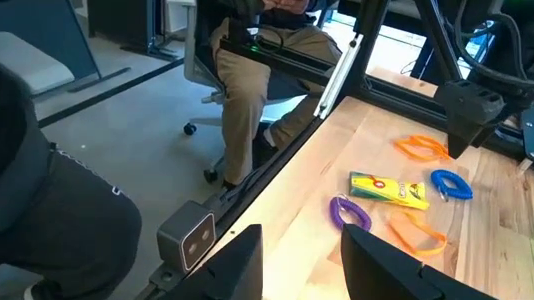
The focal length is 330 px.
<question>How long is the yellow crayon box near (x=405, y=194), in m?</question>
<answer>0.09 meters</answer>
